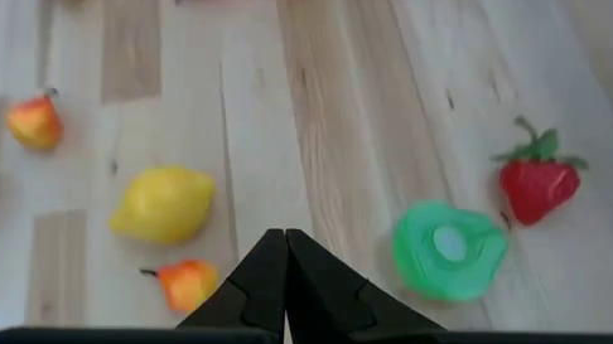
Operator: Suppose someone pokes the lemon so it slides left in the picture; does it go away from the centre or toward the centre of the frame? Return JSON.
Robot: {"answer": "away from the centre"}
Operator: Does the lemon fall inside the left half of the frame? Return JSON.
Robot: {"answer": "yes"}
